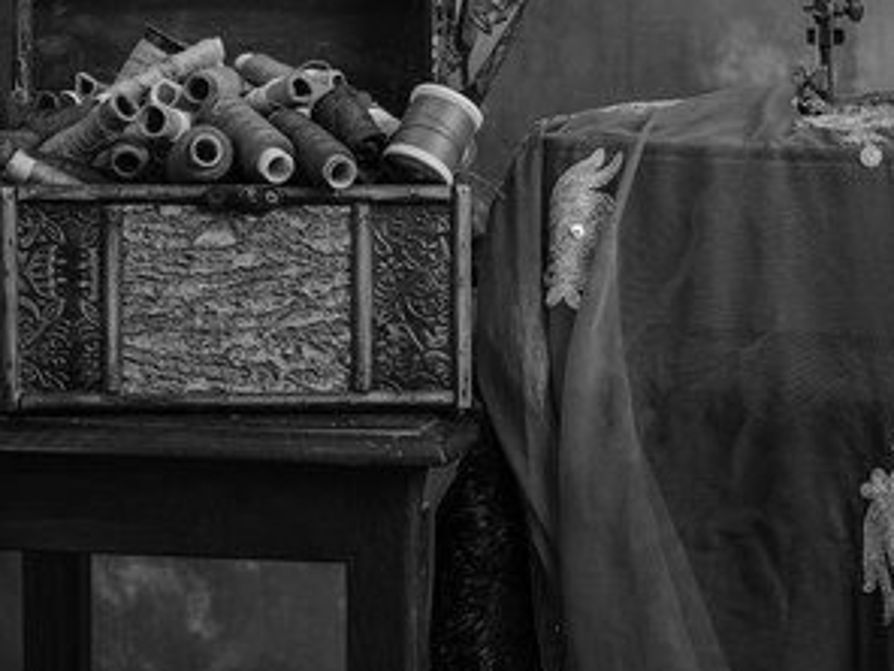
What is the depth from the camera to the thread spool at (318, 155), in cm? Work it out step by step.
Edges: (269, 113), (348, 191)
True size across the line of sight ≈ 6.9 cm
Apparent size = √((348 − 269)² + (191 − 113)²) = 111 px
Focal length ≈ 3510 px
Distance = focal length × true size / apparent size = 3510 × 6.9 / 111 = 218.2 cm
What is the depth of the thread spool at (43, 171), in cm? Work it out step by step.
Edges: (9, 155), (91, 197)
True size across the line of sight ≈ 5.7 cm
Apparent size = √((91 − 9)² + (197 − 155)²) = 92 px
Distance = focal length × true size / apparent size = 3510 × 5.7 / 92 = 217.5 cm
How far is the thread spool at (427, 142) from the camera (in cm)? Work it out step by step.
Edges: (460, 92), (412, 182)
True size across the line of sight ≈ 6.5 cm
Apparent size = √((460 − 412)² + (182 − 92)²) = 102 px
Distance = focal length × true size / apparent size = 3510 × 6.5 / 102 = 223.7 cm
